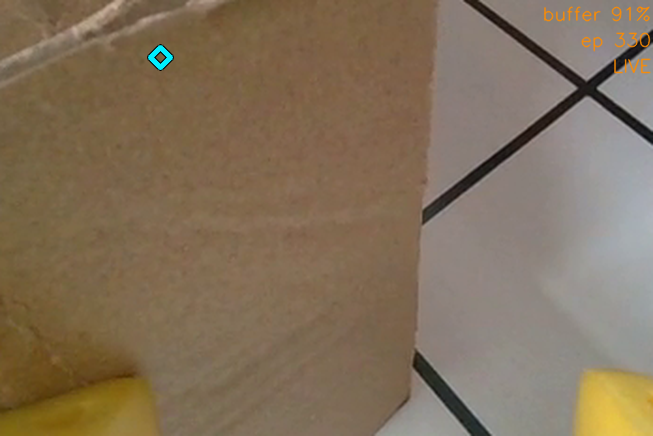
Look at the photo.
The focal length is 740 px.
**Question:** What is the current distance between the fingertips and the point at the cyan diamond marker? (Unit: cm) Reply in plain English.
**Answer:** I'd put it at 5.4 centimetres.

